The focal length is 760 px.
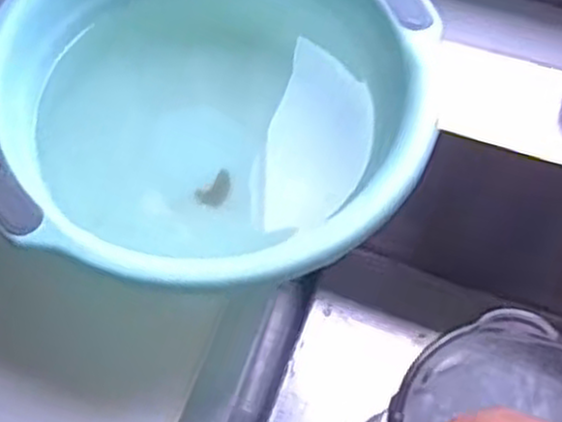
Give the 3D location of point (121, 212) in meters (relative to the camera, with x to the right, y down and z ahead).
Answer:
(-0.103, 0.001, 0.480)

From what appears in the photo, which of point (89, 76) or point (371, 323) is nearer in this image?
point (89, 76)

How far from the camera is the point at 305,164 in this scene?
51.8 cm

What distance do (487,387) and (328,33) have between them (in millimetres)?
241

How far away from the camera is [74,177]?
0.472 meters

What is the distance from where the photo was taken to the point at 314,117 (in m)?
0.512

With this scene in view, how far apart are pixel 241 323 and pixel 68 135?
16.4 centimetres

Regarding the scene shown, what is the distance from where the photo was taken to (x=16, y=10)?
0.446 metres

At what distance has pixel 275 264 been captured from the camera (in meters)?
0.382

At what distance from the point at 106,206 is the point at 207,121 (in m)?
0.090

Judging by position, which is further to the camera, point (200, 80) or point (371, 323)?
point (371, 323)

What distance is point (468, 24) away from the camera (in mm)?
597

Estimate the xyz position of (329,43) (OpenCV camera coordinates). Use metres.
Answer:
(0.030, -0.109, 0.499)

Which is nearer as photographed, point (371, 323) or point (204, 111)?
point (204, 111)

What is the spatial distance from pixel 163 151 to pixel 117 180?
0.122 ft

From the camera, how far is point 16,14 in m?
0.446

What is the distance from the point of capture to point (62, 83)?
47.5 cm

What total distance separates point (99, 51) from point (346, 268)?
322mm

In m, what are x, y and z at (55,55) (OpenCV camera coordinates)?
(-0.144, -0.099, 0.471)

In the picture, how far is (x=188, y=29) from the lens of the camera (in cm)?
49.5

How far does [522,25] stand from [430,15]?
0.550 ft
